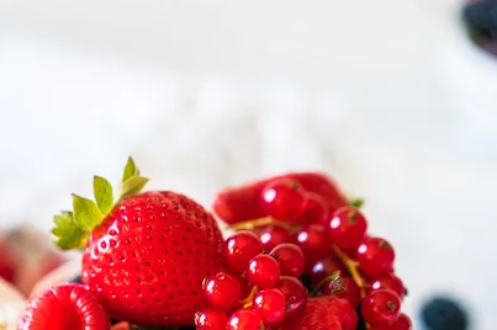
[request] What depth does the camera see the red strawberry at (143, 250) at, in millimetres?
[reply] That's 347 millimetres.
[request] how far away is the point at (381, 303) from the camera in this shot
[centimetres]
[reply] About 34.2 centimetres from the camera.
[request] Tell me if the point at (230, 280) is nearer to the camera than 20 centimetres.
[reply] no
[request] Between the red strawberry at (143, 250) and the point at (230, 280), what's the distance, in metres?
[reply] Around 0.025 metres, point to point.
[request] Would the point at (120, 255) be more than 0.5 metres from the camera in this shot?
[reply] no
